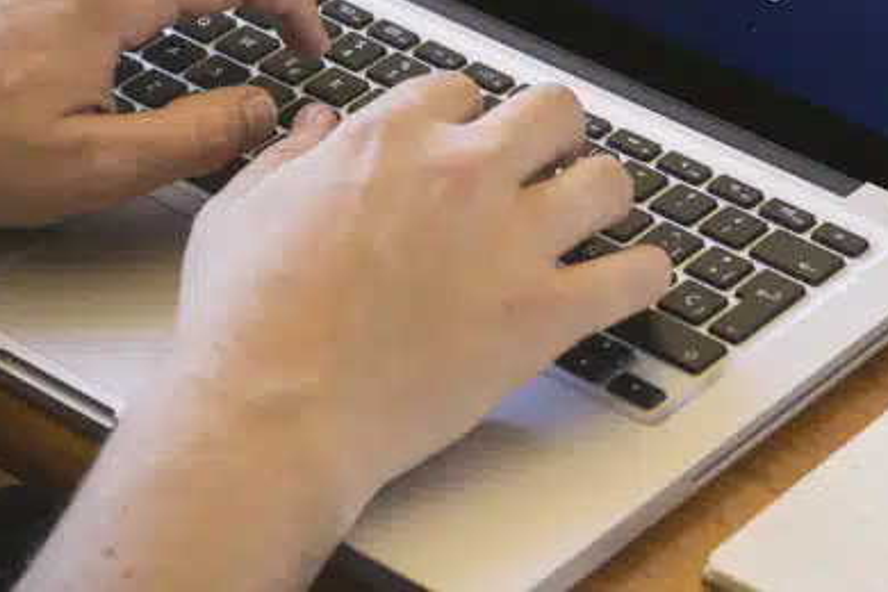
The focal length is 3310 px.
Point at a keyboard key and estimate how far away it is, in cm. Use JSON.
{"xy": [670, 340], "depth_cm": 108.4}
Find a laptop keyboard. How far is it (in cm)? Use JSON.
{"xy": [668, 187], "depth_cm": 114.7}
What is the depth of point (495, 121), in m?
1.090
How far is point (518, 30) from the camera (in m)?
1.231
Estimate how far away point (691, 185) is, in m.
1.152
